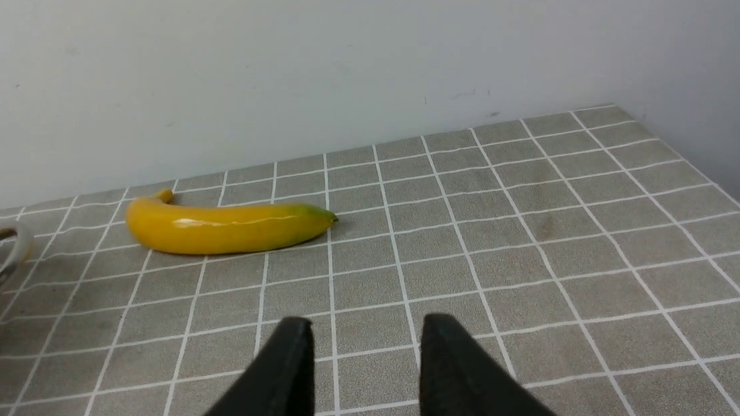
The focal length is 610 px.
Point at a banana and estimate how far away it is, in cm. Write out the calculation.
Location: (186, 230)
Edge pixels: (126, 216), (315, 236)
Size in the image = sqrt((315 - 126)**2 + (236 - 216)**2) = 190 px
Actual size ~ 15.5 cm
Distance from the camera = focal length * actual size / size in the image = 610 * 15.5 / 190 = 49.8 cm
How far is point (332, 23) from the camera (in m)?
0.53
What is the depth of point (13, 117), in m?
0.56
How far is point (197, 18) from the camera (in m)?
0.52
